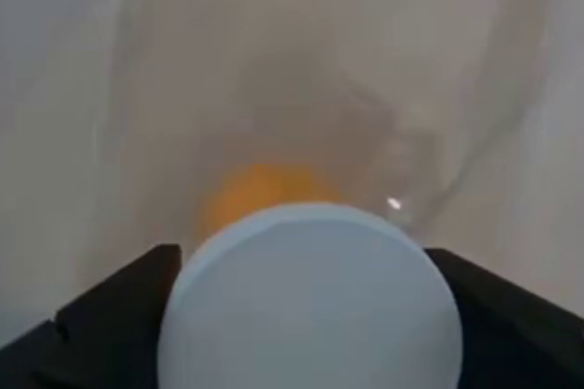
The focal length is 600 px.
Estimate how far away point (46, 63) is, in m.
0.16
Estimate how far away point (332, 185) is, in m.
0.17
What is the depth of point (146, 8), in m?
0.16
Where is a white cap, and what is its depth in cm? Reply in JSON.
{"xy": [312, 338], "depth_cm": 7.8}
